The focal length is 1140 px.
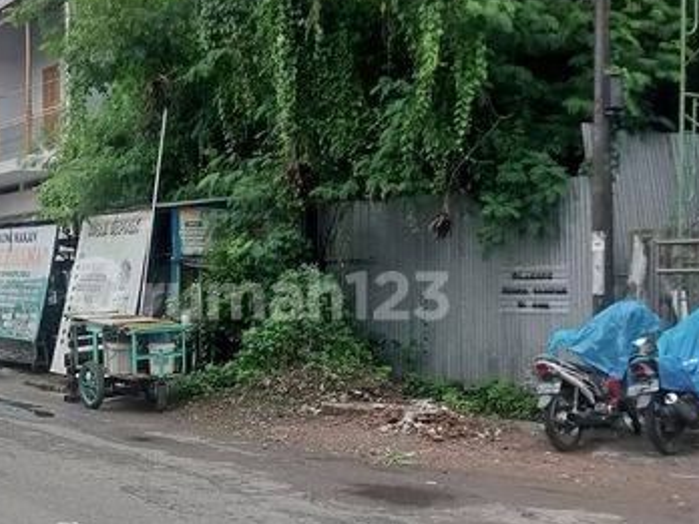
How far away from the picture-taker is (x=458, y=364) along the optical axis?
14391 millimetres

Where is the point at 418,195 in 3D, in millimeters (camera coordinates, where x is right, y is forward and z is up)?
(840, 14191, 810)

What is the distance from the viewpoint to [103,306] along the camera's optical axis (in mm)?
16363

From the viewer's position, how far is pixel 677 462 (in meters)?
10.9

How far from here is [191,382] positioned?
47.1 feet

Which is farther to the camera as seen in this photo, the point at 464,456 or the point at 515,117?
the point at 515,117

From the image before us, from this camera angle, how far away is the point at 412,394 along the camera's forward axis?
14130mm

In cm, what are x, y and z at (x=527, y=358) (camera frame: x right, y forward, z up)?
(208, 1365, -114)

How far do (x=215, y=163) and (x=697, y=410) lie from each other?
7.68 meters

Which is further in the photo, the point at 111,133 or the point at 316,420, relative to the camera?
the point at 111,133

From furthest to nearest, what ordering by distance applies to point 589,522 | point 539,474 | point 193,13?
point 193,13 → point 539,474 → point 589,522

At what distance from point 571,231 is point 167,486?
20.4ft

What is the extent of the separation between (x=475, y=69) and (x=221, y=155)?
483cm

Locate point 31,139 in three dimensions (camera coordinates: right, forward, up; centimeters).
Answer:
(-736, 2607, 284)

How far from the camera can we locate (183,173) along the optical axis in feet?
56.1

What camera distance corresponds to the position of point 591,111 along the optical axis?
1364 centimetres

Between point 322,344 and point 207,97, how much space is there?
4.32 m

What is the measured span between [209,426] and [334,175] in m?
3.86

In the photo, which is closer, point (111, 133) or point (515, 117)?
point (515, 117)

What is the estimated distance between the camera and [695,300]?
12.6m

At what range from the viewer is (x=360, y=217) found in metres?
15.5

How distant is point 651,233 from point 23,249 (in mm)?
11080

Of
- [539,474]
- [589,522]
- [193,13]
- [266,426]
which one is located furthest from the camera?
[193,13]
